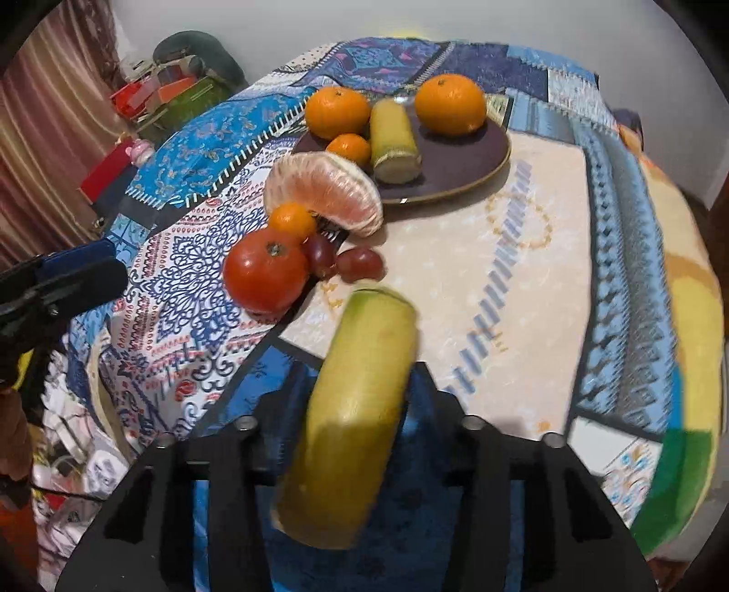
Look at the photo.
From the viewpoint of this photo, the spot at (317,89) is 31cm away.
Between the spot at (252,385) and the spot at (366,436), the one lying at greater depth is the spot at (252,385).
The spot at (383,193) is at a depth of 19cm.
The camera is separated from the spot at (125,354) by 14cm.
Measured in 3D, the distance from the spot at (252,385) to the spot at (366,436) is 7cm.
